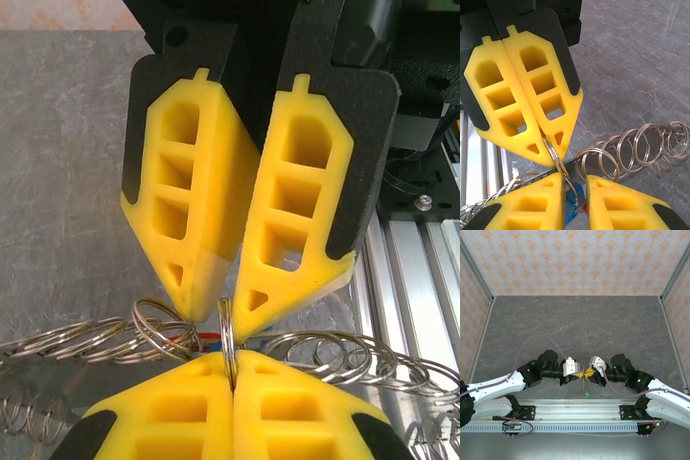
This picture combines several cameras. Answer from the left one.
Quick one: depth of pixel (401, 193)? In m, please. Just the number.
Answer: 0.318
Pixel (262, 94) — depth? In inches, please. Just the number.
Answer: 4.7
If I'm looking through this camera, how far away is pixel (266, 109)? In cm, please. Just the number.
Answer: 12.3
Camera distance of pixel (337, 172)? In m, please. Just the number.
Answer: 0.081
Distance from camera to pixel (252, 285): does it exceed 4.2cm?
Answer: yes
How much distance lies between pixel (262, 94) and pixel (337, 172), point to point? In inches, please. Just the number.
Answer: 2.0
